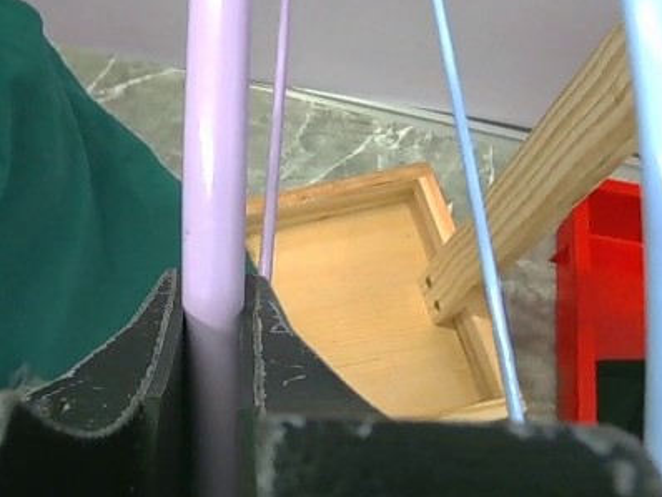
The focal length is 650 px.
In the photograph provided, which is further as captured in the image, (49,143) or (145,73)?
(145,73)

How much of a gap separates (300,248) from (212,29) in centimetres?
52.2

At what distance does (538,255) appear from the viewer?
66.2 centimetres

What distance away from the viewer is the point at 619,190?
608 millimetres

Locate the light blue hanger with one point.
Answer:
[646,140]

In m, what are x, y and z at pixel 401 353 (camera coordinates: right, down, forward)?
(0.061, 0.092, 0.597)

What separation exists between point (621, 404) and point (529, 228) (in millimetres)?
251

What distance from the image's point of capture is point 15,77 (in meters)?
0.34

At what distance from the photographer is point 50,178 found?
1.285 feet

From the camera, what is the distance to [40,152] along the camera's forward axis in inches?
14.77

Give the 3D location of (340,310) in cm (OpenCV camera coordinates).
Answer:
(0.7, 5.6, 60.6)

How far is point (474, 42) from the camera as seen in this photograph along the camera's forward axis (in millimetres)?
621

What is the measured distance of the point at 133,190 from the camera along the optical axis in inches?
20.40

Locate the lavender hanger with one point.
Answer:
[220, 59]

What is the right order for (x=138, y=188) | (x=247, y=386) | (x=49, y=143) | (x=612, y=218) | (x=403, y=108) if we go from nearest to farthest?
(x=247, y=386) → (x=49, y=143) → (x=138, y=188) → (x=612, y=218) → (x=403, y=108)

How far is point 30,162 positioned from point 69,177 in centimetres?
5.2

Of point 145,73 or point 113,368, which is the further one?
point 145,73

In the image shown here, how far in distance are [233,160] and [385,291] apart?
517 millimetres

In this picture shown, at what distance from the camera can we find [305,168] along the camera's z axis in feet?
2.19
